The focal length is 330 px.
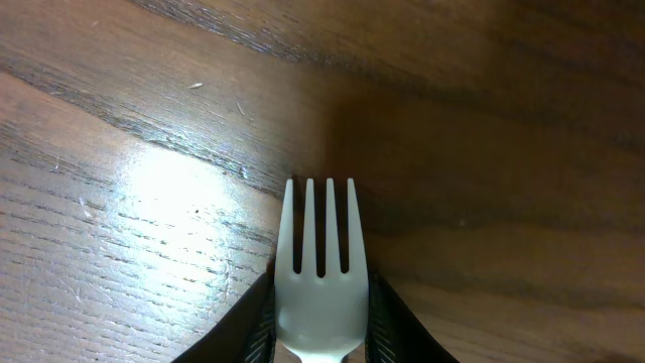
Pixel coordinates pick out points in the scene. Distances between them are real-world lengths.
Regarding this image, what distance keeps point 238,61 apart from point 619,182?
0.101 meters

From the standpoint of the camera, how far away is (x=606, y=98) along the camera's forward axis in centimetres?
7.7

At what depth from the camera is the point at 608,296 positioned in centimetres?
9.7

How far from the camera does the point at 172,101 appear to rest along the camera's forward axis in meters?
0.079

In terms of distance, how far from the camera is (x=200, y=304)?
10.0 cm

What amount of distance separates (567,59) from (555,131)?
17 millimetres

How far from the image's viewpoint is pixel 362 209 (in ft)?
0.289

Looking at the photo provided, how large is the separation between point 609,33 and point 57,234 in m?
0.149

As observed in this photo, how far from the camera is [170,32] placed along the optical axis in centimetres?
7.4

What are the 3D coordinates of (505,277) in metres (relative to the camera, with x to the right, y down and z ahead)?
(0.055, 0.029, 0.095)

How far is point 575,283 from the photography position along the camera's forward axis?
0.313 ft

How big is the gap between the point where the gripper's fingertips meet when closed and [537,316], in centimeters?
6.8

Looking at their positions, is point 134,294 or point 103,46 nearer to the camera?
point 103,46

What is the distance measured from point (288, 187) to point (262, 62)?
0.102 ft

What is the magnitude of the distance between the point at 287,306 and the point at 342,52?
65 mm

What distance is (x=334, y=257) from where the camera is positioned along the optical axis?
0.086 metres

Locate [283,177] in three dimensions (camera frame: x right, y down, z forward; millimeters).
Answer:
(-9, -1, 85)

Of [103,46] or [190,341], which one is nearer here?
[103,46]

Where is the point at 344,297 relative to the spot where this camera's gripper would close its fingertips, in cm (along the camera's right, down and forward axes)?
(0.7, -0.4, -1.0)

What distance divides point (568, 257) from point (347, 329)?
0.067 m

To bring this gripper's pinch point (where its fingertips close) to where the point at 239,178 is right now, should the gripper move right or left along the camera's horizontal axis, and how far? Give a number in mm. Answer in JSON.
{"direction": "left", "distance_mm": 21}

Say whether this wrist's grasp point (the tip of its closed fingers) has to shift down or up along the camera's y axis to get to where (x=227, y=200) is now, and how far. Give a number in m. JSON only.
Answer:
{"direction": "up", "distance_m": 0.029}

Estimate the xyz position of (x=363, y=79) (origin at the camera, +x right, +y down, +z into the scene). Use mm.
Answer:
(10, -24, 77)

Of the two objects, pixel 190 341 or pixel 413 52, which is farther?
pixel 190 341

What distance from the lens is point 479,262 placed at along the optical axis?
3.68 inches
